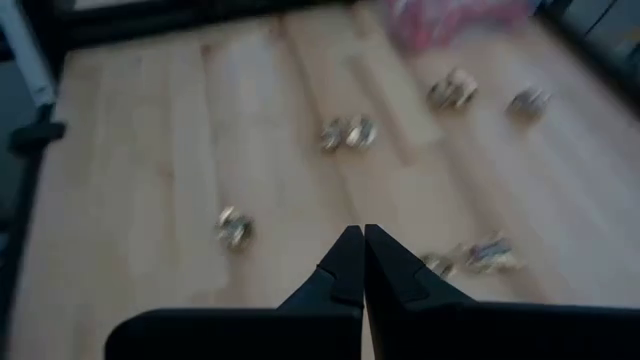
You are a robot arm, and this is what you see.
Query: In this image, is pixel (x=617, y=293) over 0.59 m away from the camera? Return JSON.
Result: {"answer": false}
